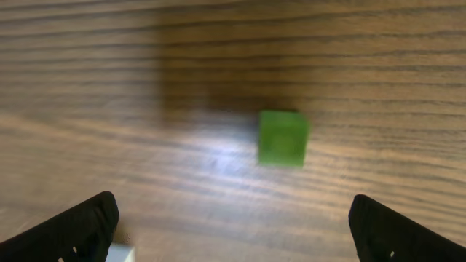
Along the approach direction, how far must the gripper still advance to reach the small green plastic cube? Reply in plain English.

Looks like 49 millimetres.

Is the small green plastic cube left or right of the gripper, and by how much? Reply in plain English.

Should be 30 millimetres to the right.

Which direction along the image's vertical axis must the gripper shift to point at the small green plastic cube? Reply in plain English.

It has to go up to point at the small green plastic cube.

